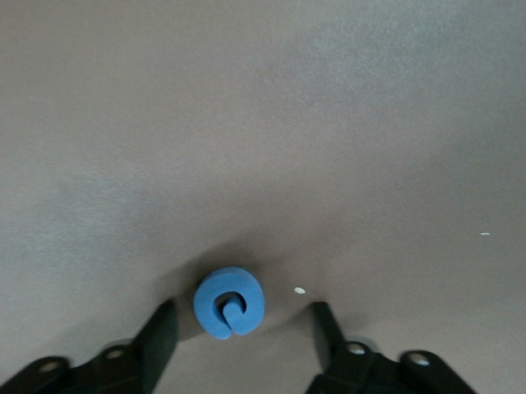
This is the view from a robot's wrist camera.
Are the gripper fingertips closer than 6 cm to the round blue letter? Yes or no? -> yes
